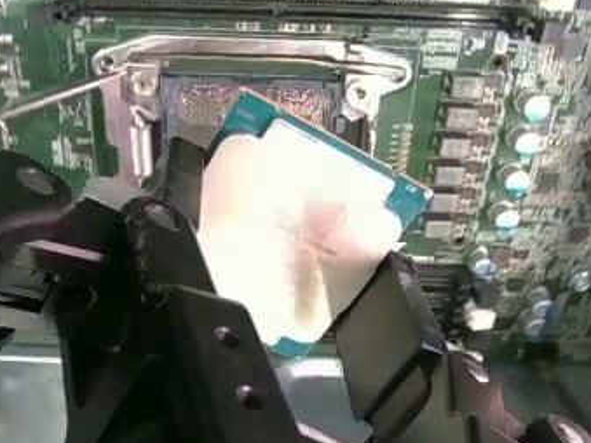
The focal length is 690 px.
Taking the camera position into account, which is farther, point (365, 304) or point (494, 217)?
point (494, 217)

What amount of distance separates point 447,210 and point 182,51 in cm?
10.6

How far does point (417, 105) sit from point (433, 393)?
0.138 meters

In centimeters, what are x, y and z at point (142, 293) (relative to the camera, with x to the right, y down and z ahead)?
(-2.1, 1.0, 9.2)

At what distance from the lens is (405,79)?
23.1 cm

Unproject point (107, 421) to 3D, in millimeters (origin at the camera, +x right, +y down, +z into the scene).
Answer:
(-25, 27, 89)

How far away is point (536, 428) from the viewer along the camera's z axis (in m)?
0.115

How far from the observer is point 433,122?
9.45 inches

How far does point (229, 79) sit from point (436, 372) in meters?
0.136

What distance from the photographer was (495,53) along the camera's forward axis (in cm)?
23.0

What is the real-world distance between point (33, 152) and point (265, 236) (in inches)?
5.15

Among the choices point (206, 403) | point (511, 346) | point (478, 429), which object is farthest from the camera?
point (511, 346)

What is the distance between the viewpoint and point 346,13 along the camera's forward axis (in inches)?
8.67

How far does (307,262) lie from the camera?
14.8 centimetres

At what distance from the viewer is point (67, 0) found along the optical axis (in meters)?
0.205

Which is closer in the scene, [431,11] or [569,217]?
[431,11]

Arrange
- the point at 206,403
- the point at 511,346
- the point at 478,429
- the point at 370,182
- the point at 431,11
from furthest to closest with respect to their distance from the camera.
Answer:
the point at 511,346 → the point at 431,11 → the point at 370,182 → the point at 478,429 → the point at 206,403

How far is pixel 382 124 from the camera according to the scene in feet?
0.785

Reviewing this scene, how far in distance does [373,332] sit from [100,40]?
0.449 feet

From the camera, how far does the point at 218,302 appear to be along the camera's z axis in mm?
93

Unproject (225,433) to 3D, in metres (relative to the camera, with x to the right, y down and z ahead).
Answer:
(-0.007, 0.022, 0.069)

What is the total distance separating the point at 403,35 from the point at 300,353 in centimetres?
11.6

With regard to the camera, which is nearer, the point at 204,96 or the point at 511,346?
the point at 204,96
